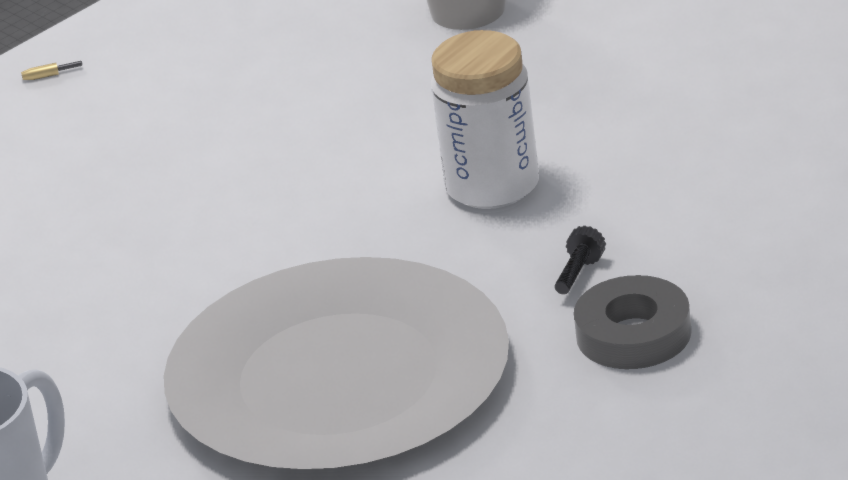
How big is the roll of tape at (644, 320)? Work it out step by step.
True span ≈ 7.0 cm
Edges: (575, 326), (690, 317)
Apparent span = √((690 − 575)² + (326 − 317)²) = 115 px
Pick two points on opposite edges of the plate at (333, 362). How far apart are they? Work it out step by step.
True span ≈ 21.1 cm
Edges: (164, 388), (507, 337)
Apparent span = √((507 − 164)² + (388 − 337)²) = 347 px
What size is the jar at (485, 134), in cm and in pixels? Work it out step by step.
True span ≈ 11.5 cm
Edges: (473, 31), (495, 207)
Apparent span = √((495 − 473)² + (207 − 31)²) = 177 px
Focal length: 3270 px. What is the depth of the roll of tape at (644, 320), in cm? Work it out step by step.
Distance from the camera = focal length × true span / apparent span = 3270 × 7.0 / 115 = 199.0 cm
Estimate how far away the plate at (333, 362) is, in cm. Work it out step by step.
Distance from the camera = focal length × true span / apparent span = 3270 × 21.1 / 347 = 198.8 cm
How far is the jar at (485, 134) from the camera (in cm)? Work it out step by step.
Distance from the camera = focal length × true span / apparent span = 3270 × 11.5 / 177 = 212.5 cm
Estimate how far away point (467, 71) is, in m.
2.079
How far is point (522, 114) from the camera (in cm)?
210.3
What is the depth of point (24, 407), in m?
1.841
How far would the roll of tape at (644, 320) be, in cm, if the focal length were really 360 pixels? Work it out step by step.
Distance from the camera = focal length × true span / apparent span = 360 × 7.0 / 115 = 21.9 cm
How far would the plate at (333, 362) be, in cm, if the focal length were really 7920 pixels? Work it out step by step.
Distance from the camera = focal length × true span / apparent span = 7920 × 21.1 / 347 = 481.6 cm
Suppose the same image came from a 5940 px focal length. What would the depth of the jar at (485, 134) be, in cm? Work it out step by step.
Distance from the camera = focal length × true span / apparent span = 5940 × 11.5 / 177 = 385.9 cm
